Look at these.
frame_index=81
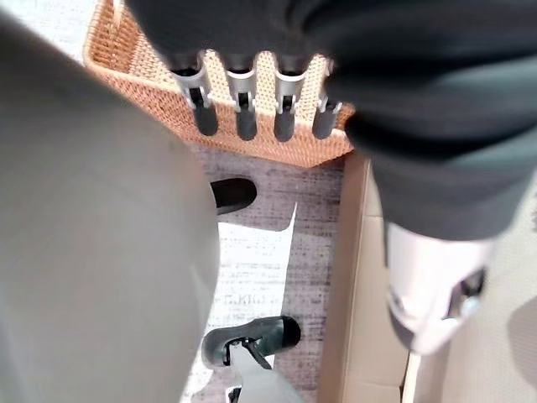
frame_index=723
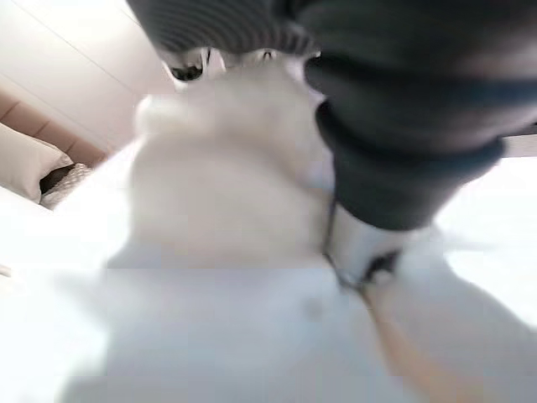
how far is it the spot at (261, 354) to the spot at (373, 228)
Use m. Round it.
Roughly 0.05 m.
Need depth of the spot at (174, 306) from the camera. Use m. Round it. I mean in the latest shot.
Roughly 0.08 m.
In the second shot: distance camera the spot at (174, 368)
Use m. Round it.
Roughly 0.08 m.
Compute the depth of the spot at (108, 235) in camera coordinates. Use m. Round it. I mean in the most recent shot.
Roughly 0.09 m.
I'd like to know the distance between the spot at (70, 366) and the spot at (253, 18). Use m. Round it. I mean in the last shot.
Roughly 0.11 m.
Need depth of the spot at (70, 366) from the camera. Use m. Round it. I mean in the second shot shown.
Roughly 0.08 m.
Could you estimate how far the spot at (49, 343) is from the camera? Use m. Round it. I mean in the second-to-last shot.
Roughly 0.08 m.
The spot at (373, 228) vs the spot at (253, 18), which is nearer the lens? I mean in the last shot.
The spot at (253, 18).
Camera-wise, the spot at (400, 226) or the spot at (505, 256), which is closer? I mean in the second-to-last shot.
The spot at (400, 226).
